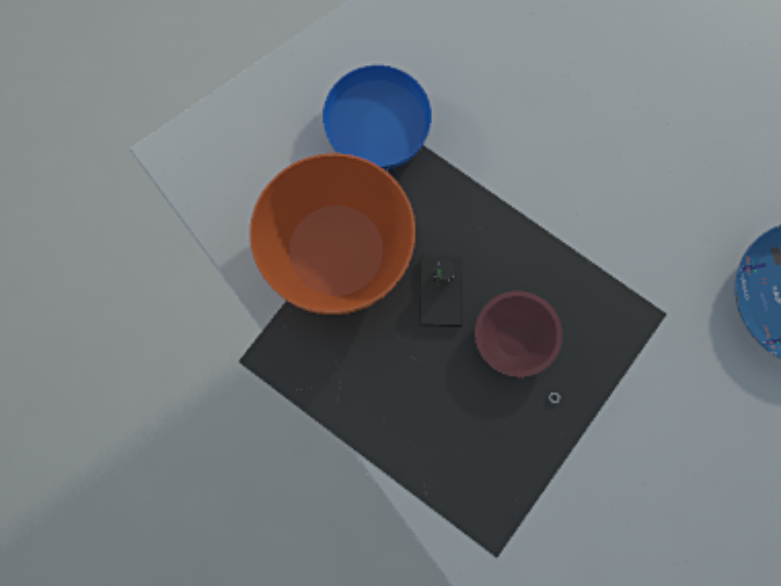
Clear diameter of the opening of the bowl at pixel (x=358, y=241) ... 14.9 centimeters
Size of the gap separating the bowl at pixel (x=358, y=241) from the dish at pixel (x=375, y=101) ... 1.8 centimeters
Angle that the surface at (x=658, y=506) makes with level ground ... 0°
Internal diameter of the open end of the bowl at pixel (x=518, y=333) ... 7.3 centimeters
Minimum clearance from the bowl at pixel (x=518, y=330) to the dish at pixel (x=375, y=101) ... 16.4 centimeters
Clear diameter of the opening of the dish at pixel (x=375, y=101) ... 10.7 centimeters
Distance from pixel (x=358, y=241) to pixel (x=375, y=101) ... 15.1 centimeters
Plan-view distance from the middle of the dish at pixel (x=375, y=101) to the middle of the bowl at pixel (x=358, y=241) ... 14.1 centimeters
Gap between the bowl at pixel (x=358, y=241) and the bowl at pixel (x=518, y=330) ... 8.4 centimeters
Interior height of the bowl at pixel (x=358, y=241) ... 6.4 centimeters
